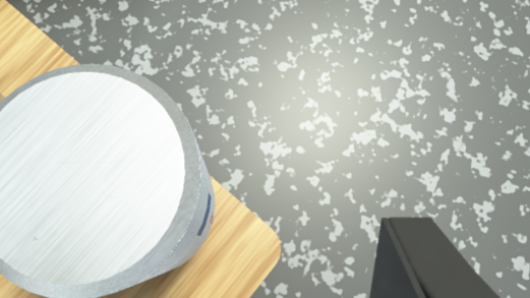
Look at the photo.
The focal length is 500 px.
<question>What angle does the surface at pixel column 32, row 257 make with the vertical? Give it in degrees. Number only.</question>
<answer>90</answer>
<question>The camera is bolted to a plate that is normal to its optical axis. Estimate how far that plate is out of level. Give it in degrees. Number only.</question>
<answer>11</answer>
